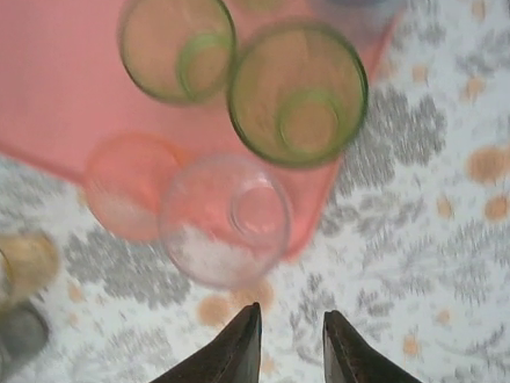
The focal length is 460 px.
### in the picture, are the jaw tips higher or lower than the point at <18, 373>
higher

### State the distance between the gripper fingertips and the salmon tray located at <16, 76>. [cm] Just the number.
42.0

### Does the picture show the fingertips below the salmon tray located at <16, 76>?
yes

